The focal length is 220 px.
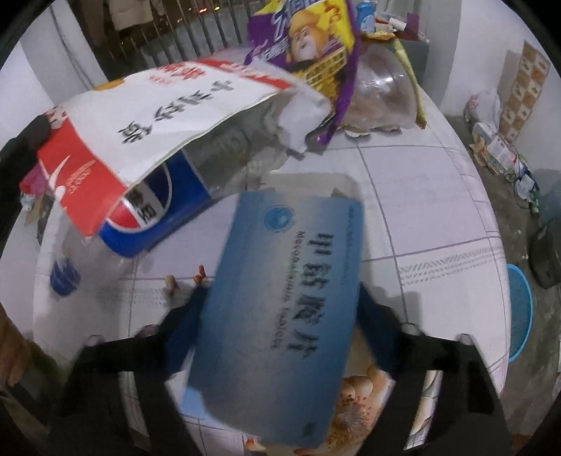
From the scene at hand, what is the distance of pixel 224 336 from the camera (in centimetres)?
8.8

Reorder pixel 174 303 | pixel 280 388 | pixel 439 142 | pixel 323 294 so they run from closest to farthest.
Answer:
pixel 280 388
pixel 323 294
pixel 174 303
pixel 439 142

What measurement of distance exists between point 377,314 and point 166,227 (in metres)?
0.144

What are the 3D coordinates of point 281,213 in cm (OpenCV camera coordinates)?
(0.2, -1.0, 12.0)

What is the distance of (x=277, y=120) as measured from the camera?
0.480ft

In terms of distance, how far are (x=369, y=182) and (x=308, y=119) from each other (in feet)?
0.218

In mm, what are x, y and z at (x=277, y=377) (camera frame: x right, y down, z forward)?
(0, 60, 75)

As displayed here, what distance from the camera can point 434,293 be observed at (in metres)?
0.109

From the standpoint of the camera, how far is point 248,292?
0.324 ft

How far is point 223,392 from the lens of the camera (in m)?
0.073

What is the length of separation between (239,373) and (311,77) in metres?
0.208

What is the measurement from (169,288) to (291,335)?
4.00 inches

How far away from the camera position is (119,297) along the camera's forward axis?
0.142 meters

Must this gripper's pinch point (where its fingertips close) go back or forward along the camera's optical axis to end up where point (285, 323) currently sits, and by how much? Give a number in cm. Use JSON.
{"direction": "back", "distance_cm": 4.1}

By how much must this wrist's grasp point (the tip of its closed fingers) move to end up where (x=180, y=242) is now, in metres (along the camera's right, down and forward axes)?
(-0.078, -0.028, 0.028)

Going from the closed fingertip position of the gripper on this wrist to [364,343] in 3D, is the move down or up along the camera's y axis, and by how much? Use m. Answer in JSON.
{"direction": "down", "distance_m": 0.028}

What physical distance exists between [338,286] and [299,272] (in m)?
0.020

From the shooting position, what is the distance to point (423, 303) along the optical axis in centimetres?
10.8

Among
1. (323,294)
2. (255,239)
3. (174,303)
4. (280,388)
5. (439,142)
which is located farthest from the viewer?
(439,142)

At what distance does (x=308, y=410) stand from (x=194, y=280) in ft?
0.365

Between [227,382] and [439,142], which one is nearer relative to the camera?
[227,382]

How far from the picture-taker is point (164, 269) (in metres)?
0.148

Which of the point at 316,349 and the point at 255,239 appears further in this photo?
the point at 255,239

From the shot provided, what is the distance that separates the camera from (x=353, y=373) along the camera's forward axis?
3.85 inches

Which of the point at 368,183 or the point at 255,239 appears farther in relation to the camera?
the point at 368,183

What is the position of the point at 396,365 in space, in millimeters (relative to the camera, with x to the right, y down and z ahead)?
(42, 47, 57)

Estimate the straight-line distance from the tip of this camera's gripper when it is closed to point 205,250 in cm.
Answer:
6.2
